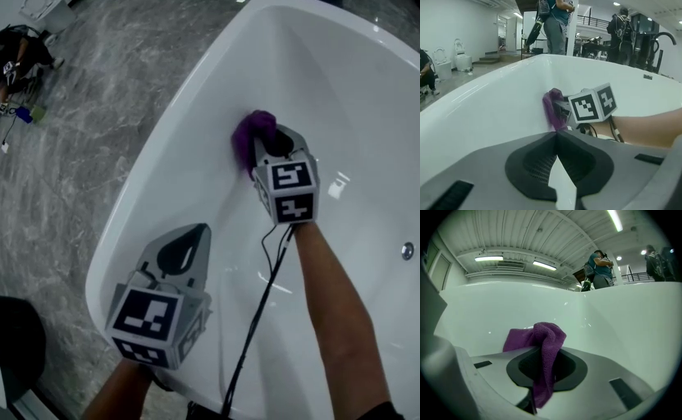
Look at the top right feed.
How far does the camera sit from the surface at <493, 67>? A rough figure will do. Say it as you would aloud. two hundred thirteen centimetres
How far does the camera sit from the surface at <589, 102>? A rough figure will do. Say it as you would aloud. eighteen centimetres
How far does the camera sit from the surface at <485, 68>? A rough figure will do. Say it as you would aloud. one hundred ninety-nine centimetres
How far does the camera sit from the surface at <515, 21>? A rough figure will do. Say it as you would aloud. three hundred two centimetres
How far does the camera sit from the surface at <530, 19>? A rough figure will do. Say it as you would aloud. one hundred seventy-one centimetres
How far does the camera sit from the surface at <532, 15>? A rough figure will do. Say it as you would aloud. one hundred sixty-four centimetres
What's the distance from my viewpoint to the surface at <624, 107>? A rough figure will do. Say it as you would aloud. forty-seven centimetres
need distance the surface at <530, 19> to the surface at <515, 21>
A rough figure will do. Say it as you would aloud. two hundred forty-nine centimetres
